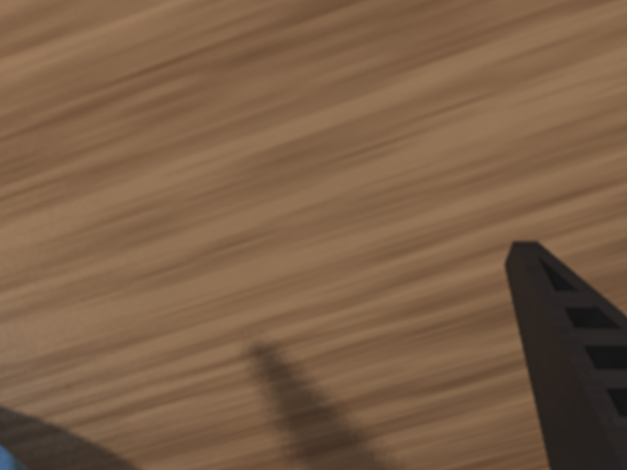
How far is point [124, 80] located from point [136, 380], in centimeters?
Close to 10 cm.
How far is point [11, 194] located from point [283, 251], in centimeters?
Close to 7 cm.
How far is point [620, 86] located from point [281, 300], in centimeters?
Close to 10 cm.
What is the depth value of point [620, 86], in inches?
8 in or so.
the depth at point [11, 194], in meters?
I'd say 0.19 m.
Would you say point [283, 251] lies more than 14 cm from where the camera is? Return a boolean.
true
